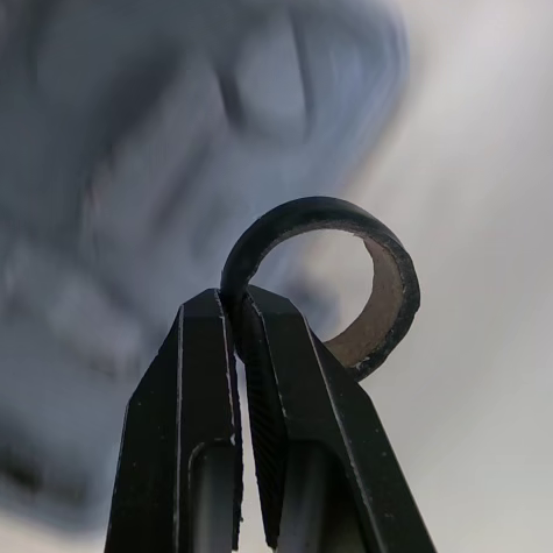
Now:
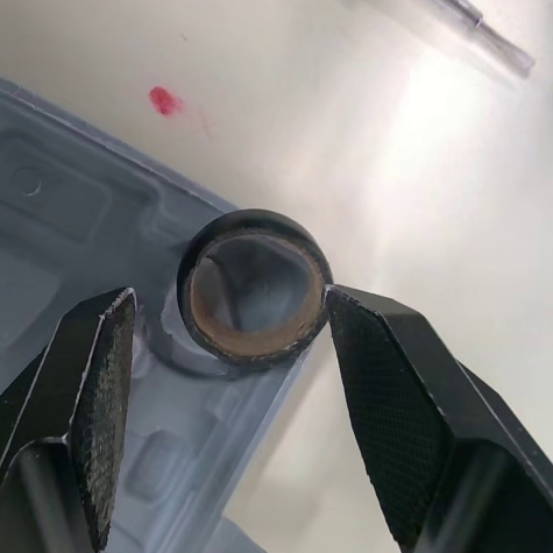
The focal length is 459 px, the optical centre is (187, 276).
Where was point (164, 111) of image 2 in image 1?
out of view
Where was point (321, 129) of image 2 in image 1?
out of view
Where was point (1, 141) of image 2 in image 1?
out of view
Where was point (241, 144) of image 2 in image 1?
out of view
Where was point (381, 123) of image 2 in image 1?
out of view
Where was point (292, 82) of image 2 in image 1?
out of view
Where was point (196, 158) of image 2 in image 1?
out of view
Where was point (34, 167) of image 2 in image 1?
out of view
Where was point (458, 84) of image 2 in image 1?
out of view
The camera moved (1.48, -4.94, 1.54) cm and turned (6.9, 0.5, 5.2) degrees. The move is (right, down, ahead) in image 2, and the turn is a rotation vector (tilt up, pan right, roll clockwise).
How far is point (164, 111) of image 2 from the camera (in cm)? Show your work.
Same point in image 1: out of view, so can't triangulate
Depth by eye ≈ 12.4 cm
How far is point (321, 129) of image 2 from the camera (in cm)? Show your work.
Same point in image 1: out of view, so can't triangulate
Depth by eye ≈ 12.8 cm
